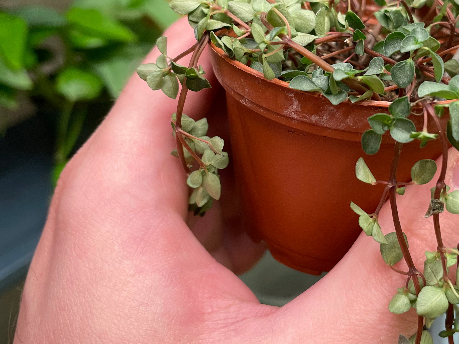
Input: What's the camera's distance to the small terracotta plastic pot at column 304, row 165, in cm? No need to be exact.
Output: around 27cm
